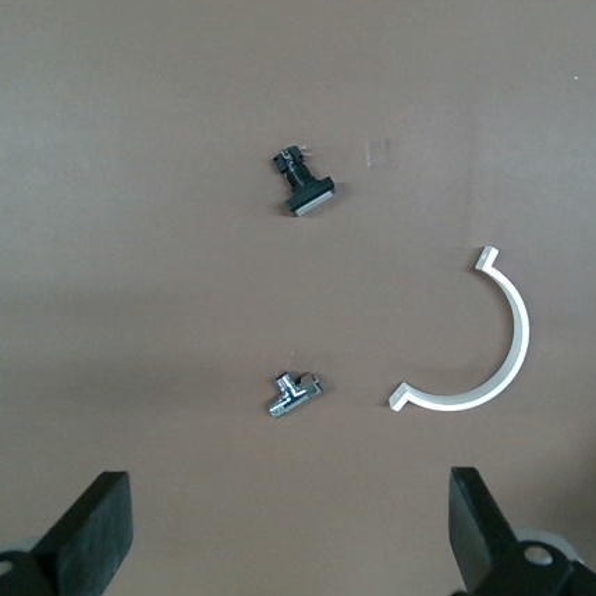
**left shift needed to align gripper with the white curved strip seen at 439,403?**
No.

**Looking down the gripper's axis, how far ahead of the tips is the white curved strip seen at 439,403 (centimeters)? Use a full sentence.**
Depth-wise, along the approach, the white curved strip seen at 439,403 lies in front of the fingers by 39.1 centimeters.

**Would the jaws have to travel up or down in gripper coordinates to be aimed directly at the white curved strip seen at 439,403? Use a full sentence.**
In gripper coordinates, the vertical direction toward the white curved strip seen at 439,403 is down.

